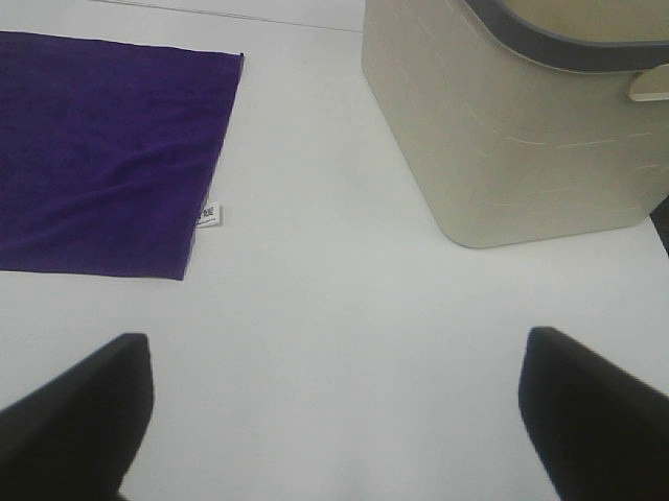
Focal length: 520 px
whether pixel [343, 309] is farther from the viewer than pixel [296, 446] yep
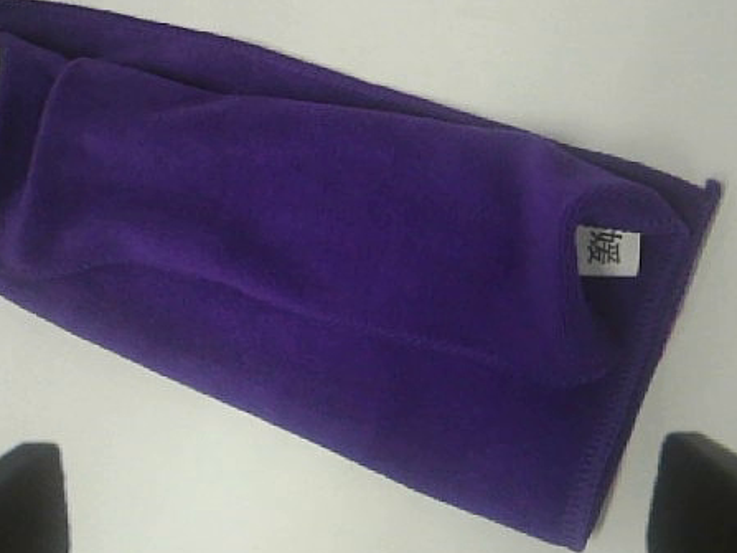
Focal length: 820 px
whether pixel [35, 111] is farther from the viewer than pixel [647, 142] yep
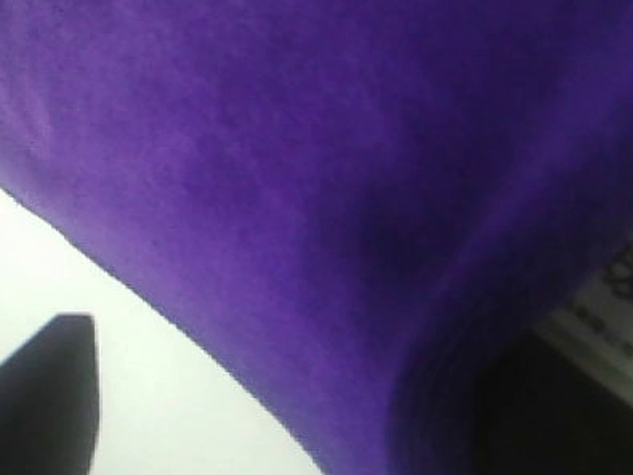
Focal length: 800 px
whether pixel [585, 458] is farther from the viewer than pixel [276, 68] nope
